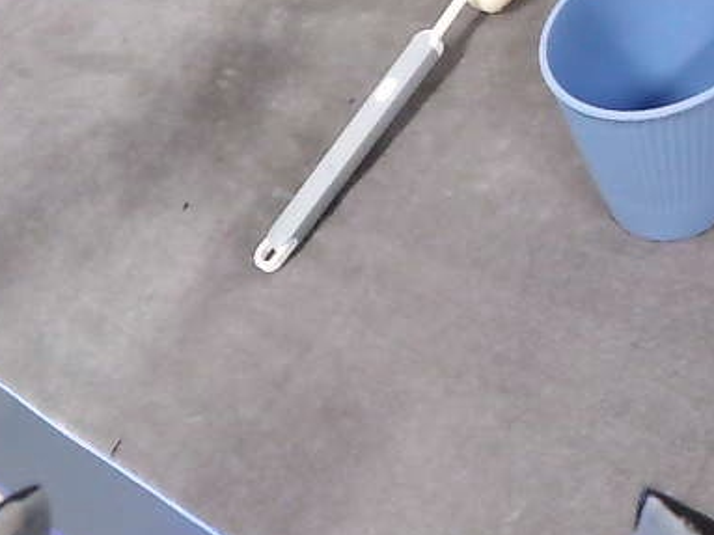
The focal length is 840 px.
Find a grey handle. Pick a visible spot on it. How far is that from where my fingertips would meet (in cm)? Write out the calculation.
Where the fingertips would meet: at (345, 508), depth: about 13.4 cm
Grey handle: at (425, 49), depth: about 46.9 cm
Ahead = object depth - fingertip depth = 46.9 - 13.4 = 33.5 cm
Right of the fingertips: about 4.4 cm
Down from the fingertips: about -19.1 cm
Distance = sqrt(ahead^2 + right^2 + down^2) = sqrt(33.5^2 + 4.4^2 + (-19.1)^2) = 38.8 cm
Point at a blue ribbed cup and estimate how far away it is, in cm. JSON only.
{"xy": [653, 45], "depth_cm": 35.1}
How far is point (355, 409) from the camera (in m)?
0.41
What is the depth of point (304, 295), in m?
0.45
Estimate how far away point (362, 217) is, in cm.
46.0
